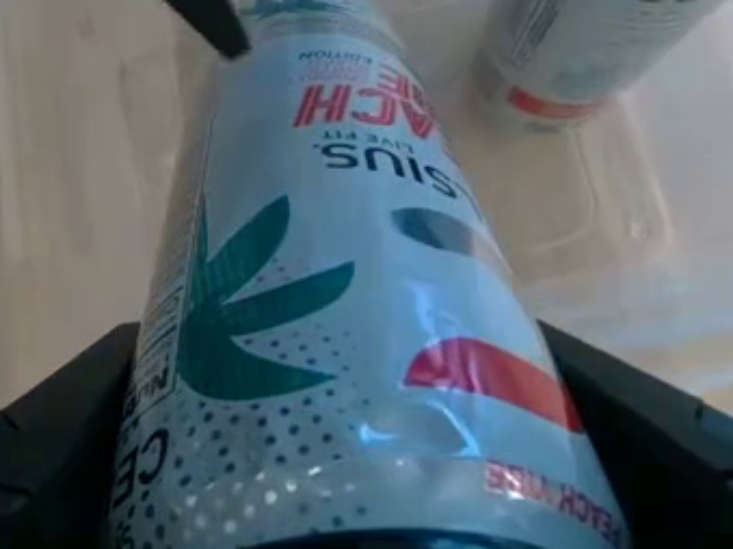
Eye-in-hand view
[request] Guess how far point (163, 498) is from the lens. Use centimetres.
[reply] ~6.4 cm
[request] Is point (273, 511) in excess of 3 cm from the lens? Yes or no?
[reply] Yes
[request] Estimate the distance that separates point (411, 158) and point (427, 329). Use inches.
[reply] ~1.4 in
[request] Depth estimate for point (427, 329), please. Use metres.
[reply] ~0.074 m
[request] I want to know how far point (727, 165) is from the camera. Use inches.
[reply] ~11.6 in
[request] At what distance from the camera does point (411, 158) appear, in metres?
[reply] ~0.103 m
